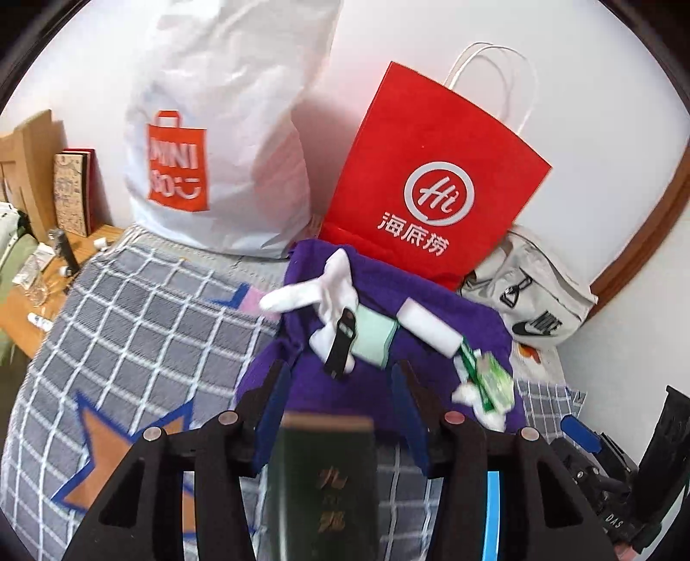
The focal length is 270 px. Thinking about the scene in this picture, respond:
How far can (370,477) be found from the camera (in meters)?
0.16

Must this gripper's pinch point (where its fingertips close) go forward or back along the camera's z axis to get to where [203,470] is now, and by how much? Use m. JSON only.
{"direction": "back", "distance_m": 0.079}

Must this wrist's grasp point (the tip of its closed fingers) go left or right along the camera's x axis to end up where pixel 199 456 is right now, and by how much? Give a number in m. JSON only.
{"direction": "left", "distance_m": 0.038}

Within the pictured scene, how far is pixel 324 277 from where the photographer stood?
0.27m

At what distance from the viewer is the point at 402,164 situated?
0.26m

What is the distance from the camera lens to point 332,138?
0.33 m

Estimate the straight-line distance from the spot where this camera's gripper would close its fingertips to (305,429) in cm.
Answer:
7.4

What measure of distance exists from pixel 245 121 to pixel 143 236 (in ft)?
0.71

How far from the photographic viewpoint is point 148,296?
0.23 m

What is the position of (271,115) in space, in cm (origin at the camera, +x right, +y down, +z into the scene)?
(-5.4, -14.5, 16.8)

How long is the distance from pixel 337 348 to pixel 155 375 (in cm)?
18.4

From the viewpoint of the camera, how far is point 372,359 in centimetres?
28.7

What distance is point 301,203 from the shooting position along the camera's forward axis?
1.008ft

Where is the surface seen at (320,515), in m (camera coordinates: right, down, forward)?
(-0.013, 0.144, 0.134)

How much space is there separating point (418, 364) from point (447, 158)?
24.6 centimetres

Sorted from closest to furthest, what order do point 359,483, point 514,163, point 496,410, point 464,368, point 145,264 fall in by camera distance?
point 359,483 → point 514,163 → point 145,264 → point 496,410 → point 464,368

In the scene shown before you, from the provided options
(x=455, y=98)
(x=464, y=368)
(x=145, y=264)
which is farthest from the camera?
(x=464, y=368)

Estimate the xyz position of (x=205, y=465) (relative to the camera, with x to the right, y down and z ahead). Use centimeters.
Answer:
(-3.5, 4.4, 5.3)

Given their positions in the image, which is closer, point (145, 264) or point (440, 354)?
point (145, 264)

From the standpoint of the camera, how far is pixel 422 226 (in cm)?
31.4

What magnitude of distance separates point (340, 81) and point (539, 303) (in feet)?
1.52

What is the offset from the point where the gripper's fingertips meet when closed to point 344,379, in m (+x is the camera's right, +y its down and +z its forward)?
(0.004, 0.047, 0.134)

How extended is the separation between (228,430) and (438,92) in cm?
30.5

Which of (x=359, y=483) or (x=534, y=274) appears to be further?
(x=534, y=274)

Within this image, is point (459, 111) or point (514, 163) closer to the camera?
point (459, 111)

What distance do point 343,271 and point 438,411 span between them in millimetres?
230

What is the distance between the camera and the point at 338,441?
0.17 m
